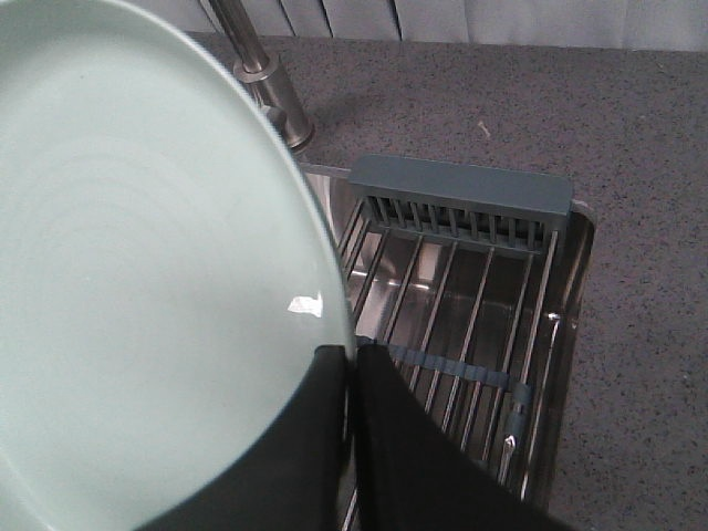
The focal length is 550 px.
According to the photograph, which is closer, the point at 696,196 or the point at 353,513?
the point at 353,513

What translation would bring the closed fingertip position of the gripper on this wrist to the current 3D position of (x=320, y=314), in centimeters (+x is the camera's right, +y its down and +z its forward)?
(-0.9, -1.2, 3.1)

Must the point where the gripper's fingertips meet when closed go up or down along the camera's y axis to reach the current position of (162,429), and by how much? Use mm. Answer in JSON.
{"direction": "down", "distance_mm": 26}

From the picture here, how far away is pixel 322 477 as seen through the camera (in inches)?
2.74

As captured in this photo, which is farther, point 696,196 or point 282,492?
point 696,196

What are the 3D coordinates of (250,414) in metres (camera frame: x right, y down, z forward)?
(-0.030, 0.048, 0.160)

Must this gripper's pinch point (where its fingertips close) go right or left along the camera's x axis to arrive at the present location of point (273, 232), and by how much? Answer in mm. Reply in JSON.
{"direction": "left", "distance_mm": 22}

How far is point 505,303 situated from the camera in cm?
44.1

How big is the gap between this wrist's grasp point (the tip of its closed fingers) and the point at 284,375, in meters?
0.04

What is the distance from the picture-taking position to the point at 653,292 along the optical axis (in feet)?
1.26

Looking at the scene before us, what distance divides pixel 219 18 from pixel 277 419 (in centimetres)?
43.0

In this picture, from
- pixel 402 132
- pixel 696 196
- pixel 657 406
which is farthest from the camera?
pixel 402 132

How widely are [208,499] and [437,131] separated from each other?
19.01 inches

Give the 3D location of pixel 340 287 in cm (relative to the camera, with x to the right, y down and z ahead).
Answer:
(-0.3, 1.0, 13.8)

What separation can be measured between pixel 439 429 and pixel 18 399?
0.545 ft

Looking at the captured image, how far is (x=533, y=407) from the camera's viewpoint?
0.37 m

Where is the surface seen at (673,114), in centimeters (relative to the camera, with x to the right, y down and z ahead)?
(26.6, -11.1, 45.8)

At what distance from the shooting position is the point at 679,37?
0.48m

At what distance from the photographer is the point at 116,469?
177 millimetres

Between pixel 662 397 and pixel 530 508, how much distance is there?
33.8cm

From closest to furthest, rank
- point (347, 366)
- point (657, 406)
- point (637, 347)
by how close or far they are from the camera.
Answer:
point (347, 366)
point (657, 406)
point (637, 347)

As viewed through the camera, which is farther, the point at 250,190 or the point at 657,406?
the point at 657,406

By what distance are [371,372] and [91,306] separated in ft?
0.39

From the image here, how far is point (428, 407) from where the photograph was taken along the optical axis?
412mm

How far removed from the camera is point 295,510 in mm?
61

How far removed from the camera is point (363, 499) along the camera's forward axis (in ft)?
0.28

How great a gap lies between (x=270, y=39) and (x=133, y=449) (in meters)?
0.57
